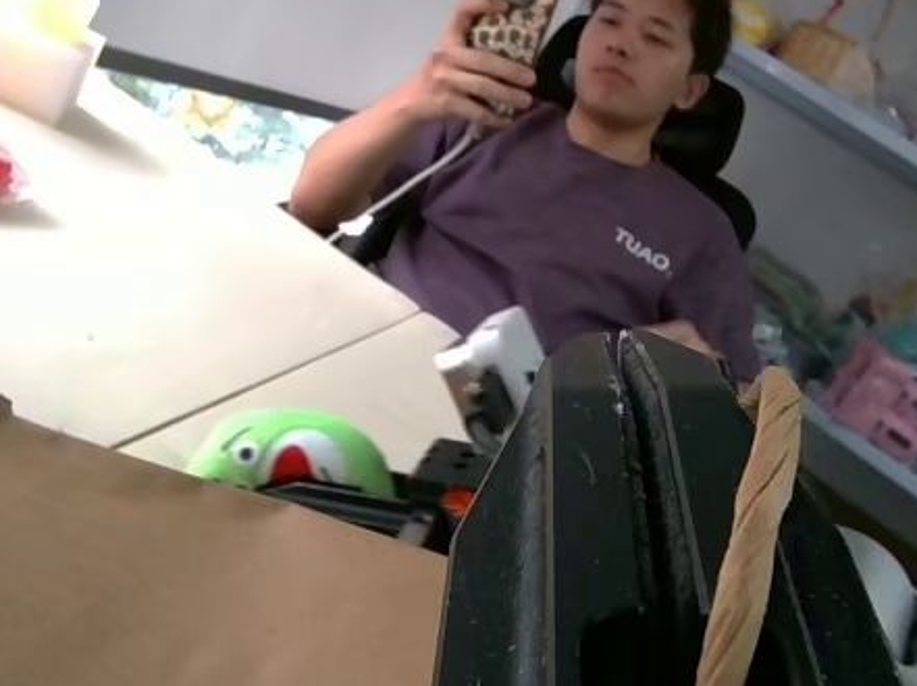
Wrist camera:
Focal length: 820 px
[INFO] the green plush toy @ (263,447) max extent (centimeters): 7.1
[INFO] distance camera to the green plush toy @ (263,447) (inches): 12.6
